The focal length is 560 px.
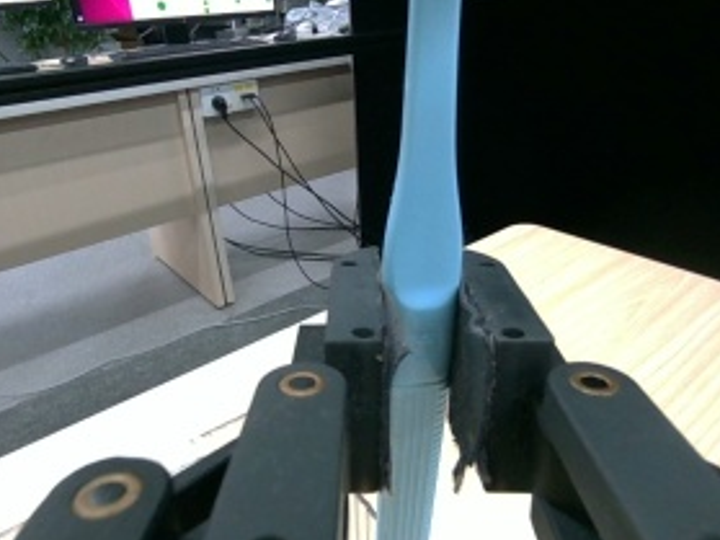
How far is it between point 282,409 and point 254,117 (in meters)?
1.564

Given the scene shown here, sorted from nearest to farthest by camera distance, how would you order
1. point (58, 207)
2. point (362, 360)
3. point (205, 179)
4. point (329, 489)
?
1. point (329, 489)
2. point (362, 360)
3. point (58, 207)
4. point (205, 179)

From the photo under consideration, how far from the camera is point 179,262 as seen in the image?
1874 millimetres

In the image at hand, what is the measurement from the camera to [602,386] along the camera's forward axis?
6.8 cm

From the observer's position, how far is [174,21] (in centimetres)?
162.9

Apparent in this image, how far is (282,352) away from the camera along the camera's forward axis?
43.4 cm

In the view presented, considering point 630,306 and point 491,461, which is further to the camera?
point 630,306

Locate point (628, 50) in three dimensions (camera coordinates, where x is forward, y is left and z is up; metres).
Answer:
(0.834, -0.410, 0.335)

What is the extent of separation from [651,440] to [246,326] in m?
1.650

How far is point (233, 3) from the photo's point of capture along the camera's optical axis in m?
1.713

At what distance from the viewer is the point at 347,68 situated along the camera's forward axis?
1687 millimetres

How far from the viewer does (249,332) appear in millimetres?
1631

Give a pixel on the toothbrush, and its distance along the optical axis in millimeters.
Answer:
(424, 244), 82 millimeters

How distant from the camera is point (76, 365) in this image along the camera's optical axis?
1.527m

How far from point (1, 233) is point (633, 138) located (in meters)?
1.266

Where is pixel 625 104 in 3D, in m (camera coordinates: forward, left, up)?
(0.861, -0.417, 0.259)

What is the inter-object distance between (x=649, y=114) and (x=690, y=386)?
1.996 feet

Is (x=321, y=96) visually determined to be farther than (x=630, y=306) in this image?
Yes
